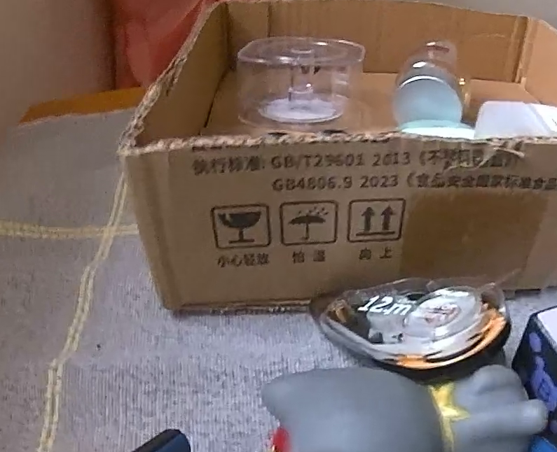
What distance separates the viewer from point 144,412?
0.176 meters

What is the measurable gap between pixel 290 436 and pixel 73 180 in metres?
0.233

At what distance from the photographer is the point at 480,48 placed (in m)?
0.381

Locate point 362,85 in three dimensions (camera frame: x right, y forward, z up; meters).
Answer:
(0.058, 0.371, 0.104)

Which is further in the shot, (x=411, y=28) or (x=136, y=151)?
(x=411, y=28)

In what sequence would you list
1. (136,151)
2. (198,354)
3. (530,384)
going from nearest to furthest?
(530,384), (136,151), (198,354)

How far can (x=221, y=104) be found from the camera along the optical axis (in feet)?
1.109

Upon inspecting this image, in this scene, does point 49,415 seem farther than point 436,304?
Yes

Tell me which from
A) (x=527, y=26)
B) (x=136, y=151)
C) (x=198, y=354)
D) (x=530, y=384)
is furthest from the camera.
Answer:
(x=527, y=26)

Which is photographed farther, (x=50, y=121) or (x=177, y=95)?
(x=50, y=121)

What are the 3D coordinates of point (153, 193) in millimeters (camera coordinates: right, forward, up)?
(-42, 175, 12)

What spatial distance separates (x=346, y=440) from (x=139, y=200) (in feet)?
0.348

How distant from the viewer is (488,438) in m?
0.118

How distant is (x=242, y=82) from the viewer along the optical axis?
0.296 metres

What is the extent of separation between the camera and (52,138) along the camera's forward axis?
0.350 m

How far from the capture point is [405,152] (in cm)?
16.8

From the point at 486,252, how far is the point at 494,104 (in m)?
0.062

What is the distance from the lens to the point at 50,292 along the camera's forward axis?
0.226m

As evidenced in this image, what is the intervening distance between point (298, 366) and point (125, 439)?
6.9 centimetres

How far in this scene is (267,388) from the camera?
0.135 m

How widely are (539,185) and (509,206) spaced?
0.014m

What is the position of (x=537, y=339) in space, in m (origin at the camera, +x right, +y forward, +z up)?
(0.077, 0.140, -0.032)
